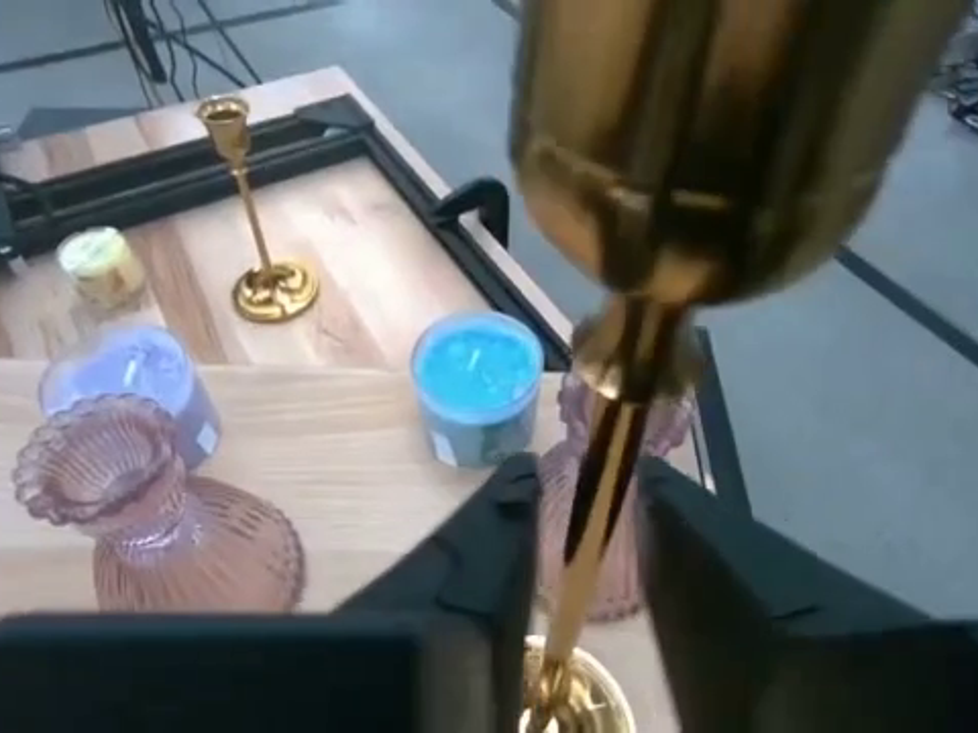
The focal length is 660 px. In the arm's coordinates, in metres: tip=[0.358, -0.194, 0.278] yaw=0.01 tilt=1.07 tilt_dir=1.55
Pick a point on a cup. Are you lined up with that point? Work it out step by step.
Cup: pixel (708, 123)
Spot straight below the gripper: (589, 481)
Offset right in the picture ~ 0.003 m
Offset up in the picture ~ -0.001 m
Picture right, in the arm's axes = (cos(yaw), sin(yaw)) = (cos(0.01), sin(0.01)) = (1.000, 0.010)
Picture up, in the arm's axes = (-sin(yaw), cos(yaw)) = (-0.010, 1.000)
Move = offset right * picture right + offset up * picture up = 0.003 * (1.000, 0.010) + (-0.001) * (-0.010, 1.000) = (0.003, -0.001) m
Goal = tip + move = (0.358, -0.194) + (0.003, -0.001) = (0.361, -0.195) m
Distance to move = sqrt(0.003**2 + (-0.001)**2) = 0.003 m
Lined up (within 0.02 m)? 0.003 < 0.02, so yes
